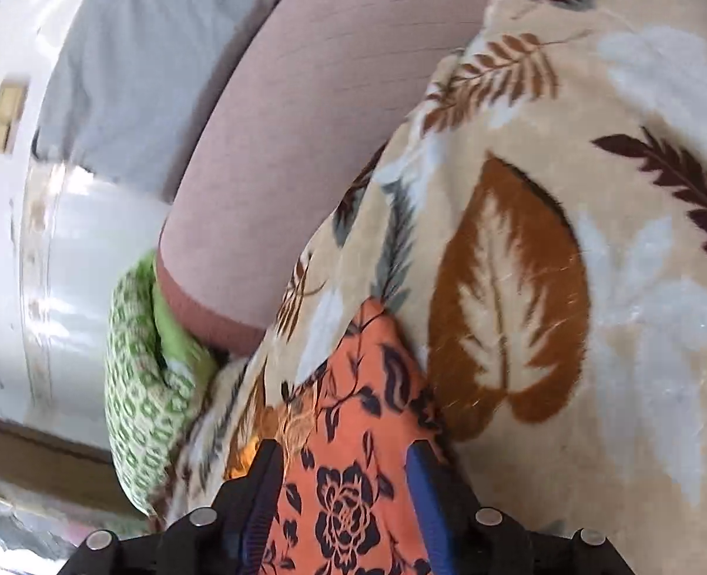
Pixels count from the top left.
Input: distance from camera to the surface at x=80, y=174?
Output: I'd estimate 590 millimetres.
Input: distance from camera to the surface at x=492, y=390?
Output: I'd estimate 167 millimetres.
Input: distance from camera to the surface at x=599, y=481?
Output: I'd estimate 103 millimetres.
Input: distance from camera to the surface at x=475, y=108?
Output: I'd estimate 249 millimetres.
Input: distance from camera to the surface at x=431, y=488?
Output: I'd estimate 84 millimetres.
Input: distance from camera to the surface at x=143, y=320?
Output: I'd estimate 593 millimetres.
